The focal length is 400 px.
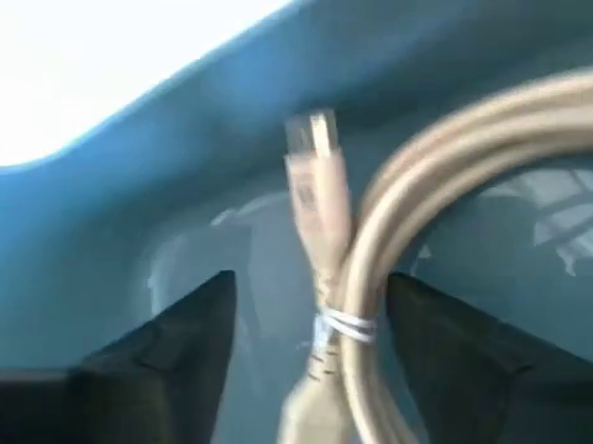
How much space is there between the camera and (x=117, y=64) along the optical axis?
20.4 cm

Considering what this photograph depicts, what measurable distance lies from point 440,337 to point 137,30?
20.2 centimetres

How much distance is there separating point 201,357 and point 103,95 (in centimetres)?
18.4

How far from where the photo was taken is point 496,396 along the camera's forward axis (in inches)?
2.53

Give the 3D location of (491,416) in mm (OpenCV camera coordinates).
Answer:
(31, 31, 65)

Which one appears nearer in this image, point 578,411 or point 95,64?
point 578,411

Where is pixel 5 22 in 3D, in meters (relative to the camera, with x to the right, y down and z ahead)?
(-0.184, -0.126, 0.242)

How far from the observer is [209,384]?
0.079 metres

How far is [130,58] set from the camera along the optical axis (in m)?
0.201

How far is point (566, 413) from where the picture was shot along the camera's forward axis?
0.169 ft

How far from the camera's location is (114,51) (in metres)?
0.205

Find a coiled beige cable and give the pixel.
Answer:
(378, 247)

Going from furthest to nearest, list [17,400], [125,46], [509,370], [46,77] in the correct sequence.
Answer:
1. [46,77]
2. [125,46]
3. [509,370]
4. [17,400]

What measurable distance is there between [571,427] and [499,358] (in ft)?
0.047

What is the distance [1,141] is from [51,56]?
0.215 feet

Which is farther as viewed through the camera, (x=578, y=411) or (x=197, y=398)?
(x=197, y=398)

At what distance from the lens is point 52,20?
22.6 cm

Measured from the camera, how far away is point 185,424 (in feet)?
0.214
